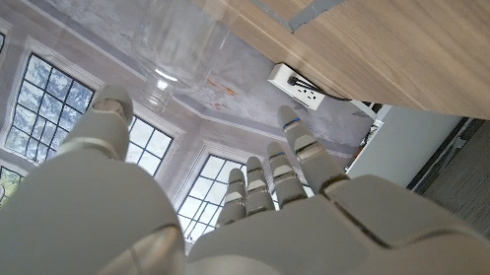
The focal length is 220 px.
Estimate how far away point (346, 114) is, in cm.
65.1
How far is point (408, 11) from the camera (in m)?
0.17
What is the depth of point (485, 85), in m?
0.19
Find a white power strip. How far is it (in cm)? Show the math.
Location: (300, 91)
Opposite edges: (273, 70), (319, 102)
Size in pixels = √((319 − 273)² + (102 − 70)²) = 56 px
Real size ≈ 14.2 cm
Depth = focal length × real size ÷ size in pixels = 220 × 14.2 ÷ 56 = 55.8 cm
